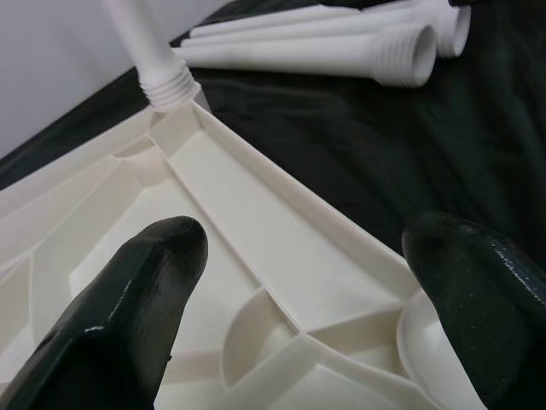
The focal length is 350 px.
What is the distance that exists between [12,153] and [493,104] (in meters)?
0.606

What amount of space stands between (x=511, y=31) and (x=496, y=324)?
0.306 m

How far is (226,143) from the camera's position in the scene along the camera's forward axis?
0.284 m

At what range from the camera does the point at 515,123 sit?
0.212 metres

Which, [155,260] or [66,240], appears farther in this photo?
[66,240]

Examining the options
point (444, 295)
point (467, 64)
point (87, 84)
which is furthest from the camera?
point (87, 84)

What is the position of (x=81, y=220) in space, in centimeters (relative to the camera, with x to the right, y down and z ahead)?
(-14.6, 1.3, 25.5)

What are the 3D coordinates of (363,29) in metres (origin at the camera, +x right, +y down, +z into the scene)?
(0.076, -0.155, 0.308)

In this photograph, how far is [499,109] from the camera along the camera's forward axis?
0.225 meters

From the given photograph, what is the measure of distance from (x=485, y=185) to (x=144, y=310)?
0.186 metres

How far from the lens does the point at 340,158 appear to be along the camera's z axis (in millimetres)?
245

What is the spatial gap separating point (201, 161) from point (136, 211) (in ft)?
0.218

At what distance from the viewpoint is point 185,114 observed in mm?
320

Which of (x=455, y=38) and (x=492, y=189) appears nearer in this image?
(x=492, y=189)

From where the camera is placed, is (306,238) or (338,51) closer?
(306,238)

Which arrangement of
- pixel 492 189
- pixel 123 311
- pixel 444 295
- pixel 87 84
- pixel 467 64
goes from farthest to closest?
pixel 87 84
pixel 467 64
pixel 492 189
pixel 444 295
pixel 123 311

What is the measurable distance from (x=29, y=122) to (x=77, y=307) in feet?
1.952

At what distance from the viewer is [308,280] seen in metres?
0.175

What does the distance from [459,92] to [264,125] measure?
15.7 centimetres

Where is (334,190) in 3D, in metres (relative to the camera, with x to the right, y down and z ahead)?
(0.036, -0.009, 0.222)

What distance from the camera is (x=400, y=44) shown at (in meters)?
0.265

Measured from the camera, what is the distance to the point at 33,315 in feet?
0.640

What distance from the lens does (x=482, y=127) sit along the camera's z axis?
219 millimetres
